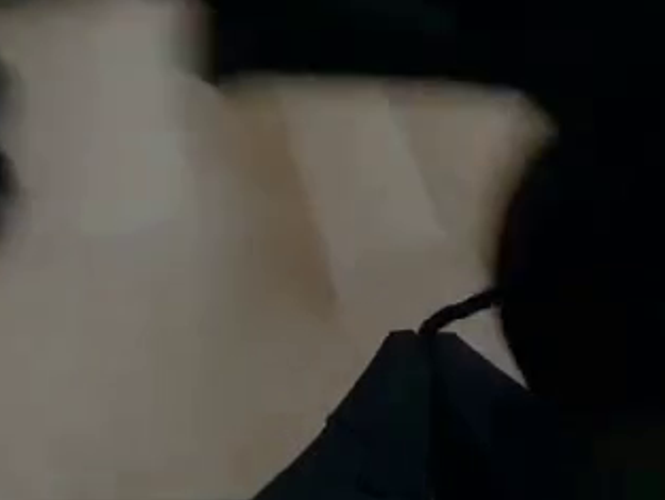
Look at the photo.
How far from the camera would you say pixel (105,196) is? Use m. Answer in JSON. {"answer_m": 0.269}
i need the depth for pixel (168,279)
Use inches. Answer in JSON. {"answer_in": 9.5}
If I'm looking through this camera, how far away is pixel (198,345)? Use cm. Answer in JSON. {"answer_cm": 22.4}
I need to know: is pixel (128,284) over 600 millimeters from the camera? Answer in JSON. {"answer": false}
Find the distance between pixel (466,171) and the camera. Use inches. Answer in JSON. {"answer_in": 10.2}
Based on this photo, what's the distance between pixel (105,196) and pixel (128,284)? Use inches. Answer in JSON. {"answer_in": 1.8}
